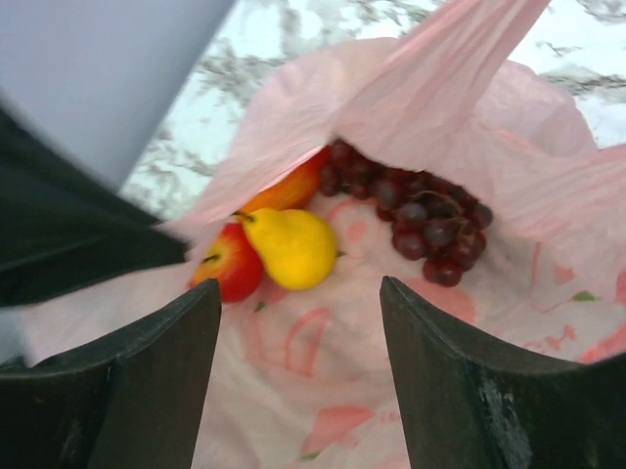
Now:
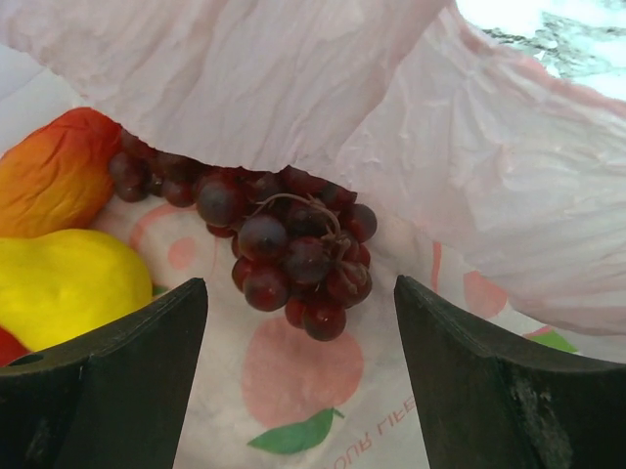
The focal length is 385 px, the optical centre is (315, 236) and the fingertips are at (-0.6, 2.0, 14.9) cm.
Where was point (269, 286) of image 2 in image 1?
[414, 244]
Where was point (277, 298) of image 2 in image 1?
[418, 252]
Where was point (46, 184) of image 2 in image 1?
[287, 182]
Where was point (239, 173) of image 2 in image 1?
[401, 178]
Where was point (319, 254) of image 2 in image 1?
[446, 227]
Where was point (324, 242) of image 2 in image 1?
[450, 221]
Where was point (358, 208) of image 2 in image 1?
[479, 207]
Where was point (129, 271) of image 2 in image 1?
[327, 236]
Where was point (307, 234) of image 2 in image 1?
[440, 216]
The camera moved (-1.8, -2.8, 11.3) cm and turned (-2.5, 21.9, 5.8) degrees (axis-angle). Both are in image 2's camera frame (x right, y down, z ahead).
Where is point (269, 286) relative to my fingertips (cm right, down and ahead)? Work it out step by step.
Match in image 1: (414, 244)
Lens distortion: small
With the camera's turn undone = (414, 244) rotated by (2.5, -21.9, -5.8) degrees = (264, 225)
Parallax in y = 225 − 286 = -61 px
Pixels from centre = 225 − 236 = -11 px
Depth = (focal length × move down − pixels from centre × move ahead) ÷ parallax = (385 × (-2.8) − (-11) × 11.3) ÷ (-61) = (-1078 − (-124.3)) ÷ (-61) = -953.7 ÷ (-61) = 15.6 cm
Right of the camera = (x − centre x) × depth ÷ focal length = (269 − 315) × 15.6 ÷ 385 = -1.9 cm
Down from the camera = (y − centre y) × depth ÷ focal length = (286 − 236) × 15.6 ÷ 385 = 2.0 cm
Offset = (right, down, depth) − fingertips = (-1.9, 2.0, 15.6) − (-0.6, 2.0, 14.9) = (-1.3, 0.0, 0.7) cm
Between the fingers? yes
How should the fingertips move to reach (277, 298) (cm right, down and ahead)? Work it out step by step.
Match in image 1: (418, 252)
Lens distortion: small
With the camera's turn undone = (418, 252) rotated by (2.5, -21.9, -5.8) degrees = (269, 232)
Parallax in y = 232 − 298 = -66 px
Pixels from centre = 232 − 236 = -4 px
Depth = (focal length × move down − pixels from centre × move ahead) ÷ parallax = (385 × (-2.8) − (-4) × 11.3) ÷ (-66) = (-1078 − (-45.2)) ÷ (-66) = -1032.8 ÷ (-66) = 15.6 cm
Right of the camera = (x − centre x) × depth ÷ focal length = (277 − 315) × 15.6 ÷ 385 = -1.5 cm
Down from the camera = (y − centre y) × depth ÷ focal length = (298 − 236) × 15.6 ÷ 385 = 2.5 cm
Offset = (right, down, depth) − fingertips = (-1.5, 2.5, 15.6) − (-0.6, 2.0, 14.9) = (-0.9, 0.5, 0.7) cm
Between the fingers? yes
